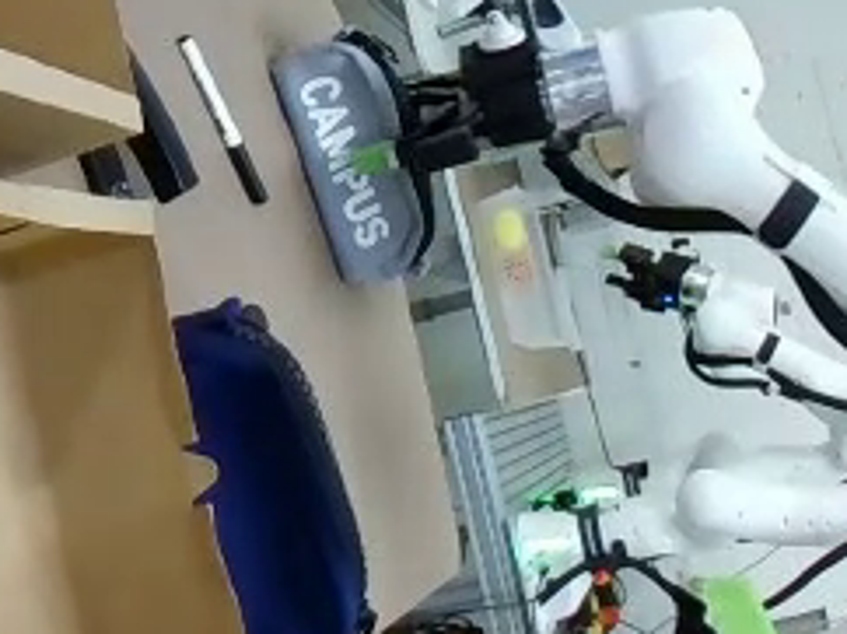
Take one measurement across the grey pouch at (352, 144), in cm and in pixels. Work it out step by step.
Actual size ≈ 20.8 cm
Opposite edges: (319, 47), (397, 276)
Apparent size = √((397 - 319)² + (276 - 47)²) = 242 px
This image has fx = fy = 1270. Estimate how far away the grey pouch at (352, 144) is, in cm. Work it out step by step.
Distance from the camera = focal length × actual size / apparent size = 1270 × 20.8 / 242 = 109.2 cm
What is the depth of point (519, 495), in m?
2.171
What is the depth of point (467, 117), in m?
1.041
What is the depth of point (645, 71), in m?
0.968
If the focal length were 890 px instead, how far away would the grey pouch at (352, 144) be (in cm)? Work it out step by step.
Distance from the camera = focal length × actual size / apparent size = 890 × 20.8 / 242 = 76.5 cm
